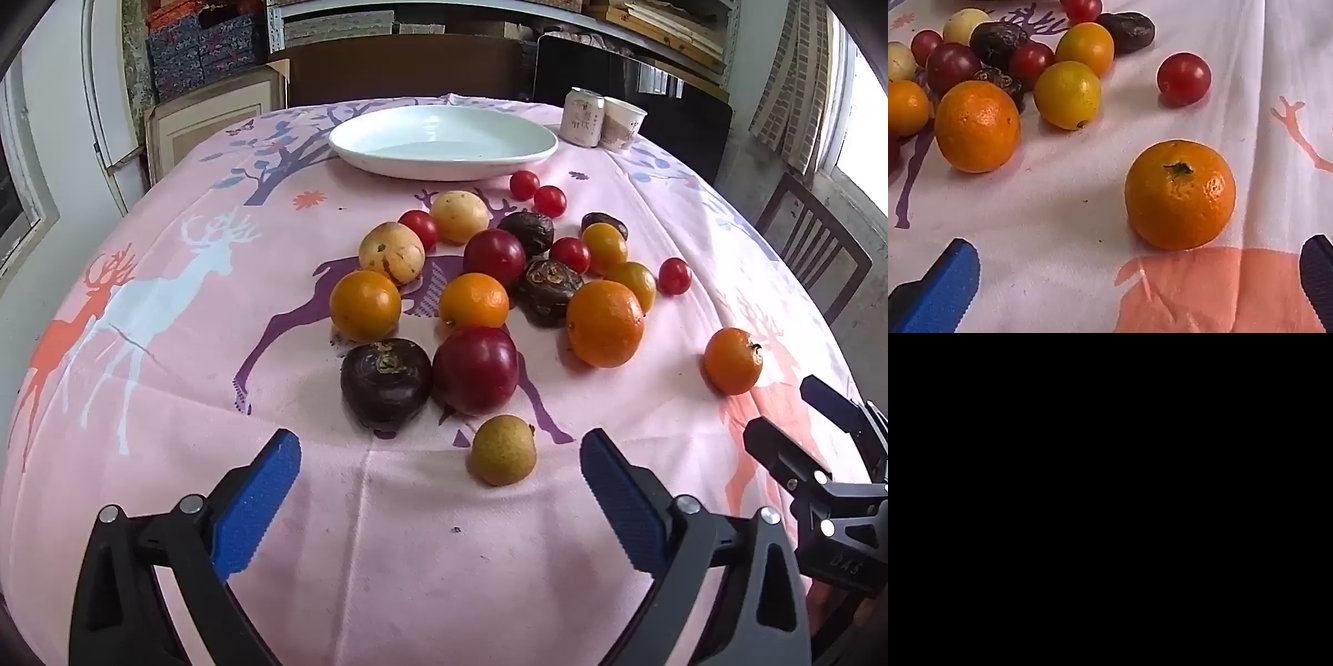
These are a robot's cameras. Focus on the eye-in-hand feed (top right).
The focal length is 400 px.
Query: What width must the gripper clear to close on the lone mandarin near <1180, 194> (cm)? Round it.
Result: 4
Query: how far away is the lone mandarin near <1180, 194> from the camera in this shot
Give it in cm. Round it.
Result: 14
